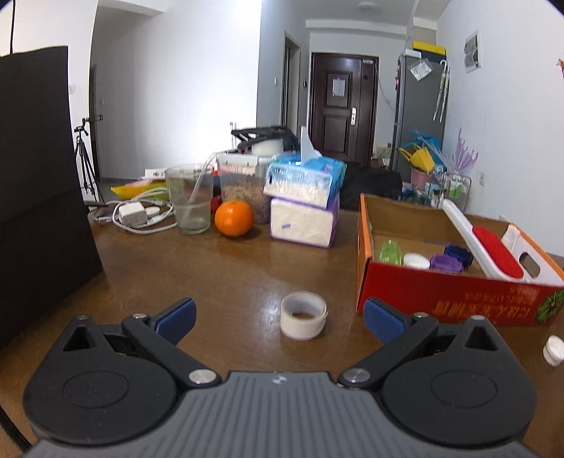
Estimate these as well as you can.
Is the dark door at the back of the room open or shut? The dark door looks shut.
What depth does the camera see the spot at (201, 88) at? (in cm) The spot at (201, 88) sits about 251 cm away.
What is the distance between the camera and the spot at (77, 332)? (in cm) Somewhere near 7 cm.
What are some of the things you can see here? There are black gripper fingers, a red open-topped box, a small white round object, an orange round object, clear containers and a dark door.
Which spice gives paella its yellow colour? Saffron
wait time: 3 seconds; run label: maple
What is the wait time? 3 seconds
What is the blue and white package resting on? It is resting on top of a white and purple box.
Which one is less deep in the scene, the box located at (454, 299) or the spot at (321, 51)? Pretty sure it's the box located at (454, 299).
